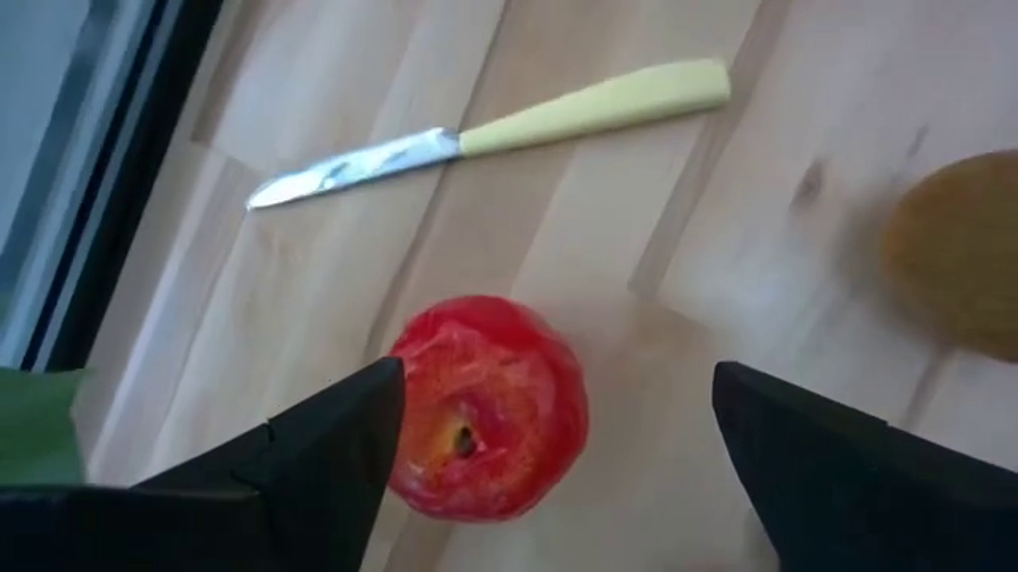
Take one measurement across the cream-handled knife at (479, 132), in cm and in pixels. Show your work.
Physical size ≈ 20.2 cm
Opposite edges: (273, 178), (728, 77)
Apparent size = √((728 − 273)² + (178 − 77)²) = 466 px
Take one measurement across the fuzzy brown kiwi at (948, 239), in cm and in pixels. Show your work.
Physical size ≈ 5.6 cm
Opposite edges: (948, 166), (948, 336)
Apparent size = 336 − 166 = 170 px
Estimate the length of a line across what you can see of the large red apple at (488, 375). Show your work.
Physical size ≈ 7.1 cm
Opposite edges: (487, 520), (490, 296)
Apparent size = √((490 − 487)² + (520 − 296)²) = 224 px
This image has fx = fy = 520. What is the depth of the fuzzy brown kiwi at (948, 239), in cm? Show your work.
Distance from the camera = focal length × physical size ÷ apparent size = 520 × 5.6 ÷ 170 = 17.1 cm
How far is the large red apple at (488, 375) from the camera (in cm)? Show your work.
Distance from the camera = focal length × physical size ÷ apparent size = 520 × 7.1 ÷ 224 = 16.5 cm
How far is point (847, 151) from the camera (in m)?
0.20
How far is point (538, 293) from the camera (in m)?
0.22
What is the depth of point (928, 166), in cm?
19.4
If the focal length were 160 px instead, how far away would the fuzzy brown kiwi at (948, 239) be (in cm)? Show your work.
Distance from the camera = focal length × physical size ÷ apparent size = 160 × 5.6 ÷ 170 = 5.3 cm
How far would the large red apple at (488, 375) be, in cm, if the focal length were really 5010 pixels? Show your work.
Distance from the camera = focal length × physical size ÷ apparent size = 5010 × 7.1 ÷ 224 = 158.8 cm
